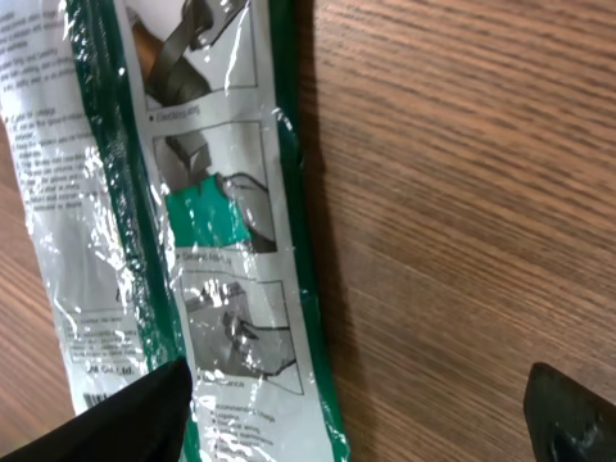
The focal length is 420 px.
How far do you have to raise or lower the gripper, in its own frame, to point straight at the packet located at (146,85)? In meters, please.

Move the gripper 0.058 meters up.

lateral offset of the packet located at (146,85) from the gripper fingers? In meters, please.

About 0.069 meters left.

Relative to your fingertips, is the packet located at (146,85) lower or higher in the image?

In the image, the packet located at (146,85) appears higher than the fingertips.

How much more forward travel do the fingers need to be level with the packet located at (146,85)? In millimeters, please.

About 69 millimeters, forward only.

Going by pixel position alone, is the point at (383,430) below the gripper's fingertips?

Yes.

